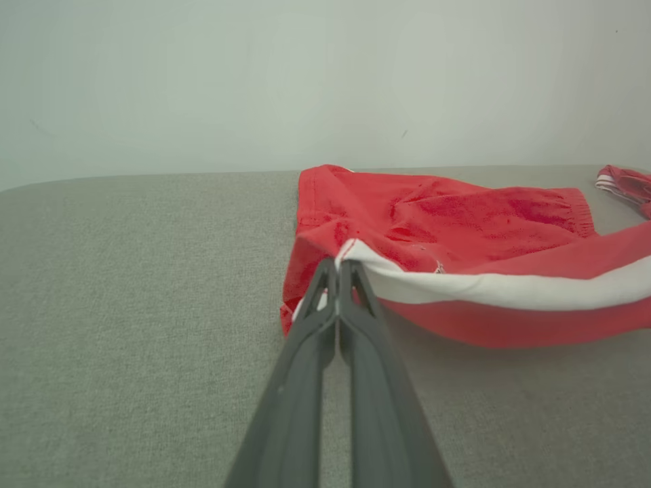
Can you tell me whether the spot at pixel (541, 68) or the spot at pixel (248, 58) is closer to the camera?
The spot at pixel (248, 58).

Which object, the spot at pixel (238, 197) or the spot at pixel (342, 123), has more distance to the camera?
The spot at pixel (342, 123).

So which is further, the spot at pixel (616, 26) or the spot at pixel (16, 258)?
The spot at pixel (616, 26).

